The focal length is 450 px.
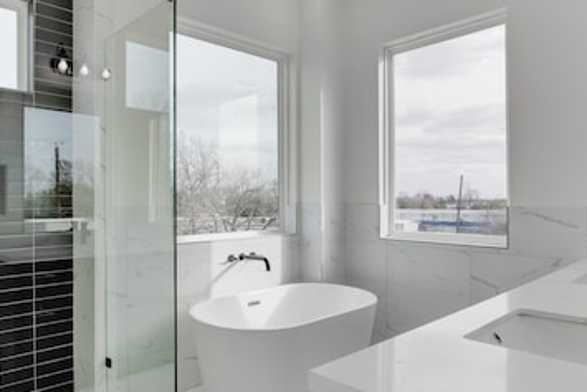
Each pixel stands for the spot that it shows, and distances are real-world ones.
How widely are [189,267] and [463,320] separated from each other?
6.10 ft

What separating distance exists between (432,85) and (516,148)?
0.74m

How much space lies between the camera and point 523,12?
2.87 m

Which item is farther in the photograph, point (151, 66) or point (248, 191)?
point (248, 191)

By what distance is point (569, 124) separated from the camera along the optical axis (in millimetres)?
2713

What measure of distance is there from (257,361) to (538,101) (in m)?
2.14

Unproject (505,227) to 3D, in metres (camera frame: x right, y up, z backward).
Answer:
(1.25, -0.19, -2.98)

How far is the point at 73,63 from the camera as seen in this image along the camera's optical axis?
2120 mm

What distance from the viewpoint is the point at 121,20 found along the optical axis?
2.19 m

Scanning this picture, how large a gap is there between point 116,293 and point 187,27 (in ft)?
5.80

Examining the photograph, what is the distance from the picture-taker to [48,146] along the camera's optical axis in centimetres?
194

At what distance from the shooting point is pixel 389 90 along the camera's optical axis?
11.5ft

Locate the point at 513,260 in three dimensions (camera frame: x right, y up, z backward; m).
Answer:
(1.25, -0.38, -2.86)

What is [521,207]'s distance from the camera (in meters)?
2.84

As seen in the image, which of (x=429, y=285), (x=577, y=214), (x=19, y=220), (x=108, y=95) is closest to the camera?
(x=19, y=220)

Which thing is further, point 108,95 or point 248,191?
point 248,191

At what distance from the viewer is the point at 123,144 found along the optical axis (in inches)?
85.8

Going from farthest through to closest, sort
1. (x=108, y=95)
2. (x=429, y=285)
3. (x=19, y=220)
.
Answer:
(x=429, y=285) > (x=108, y=95) > (x=19, y=220)

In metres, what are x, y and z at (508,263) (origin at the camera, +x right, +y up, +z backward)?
(1.23, -0.40, -2.87)

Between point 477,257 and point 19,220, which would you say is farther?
point 477,257

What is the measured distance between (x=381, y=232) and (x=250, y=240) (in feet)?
3.16

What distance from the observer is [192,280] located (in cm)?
278

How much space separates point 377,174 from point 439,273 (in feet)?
2.63
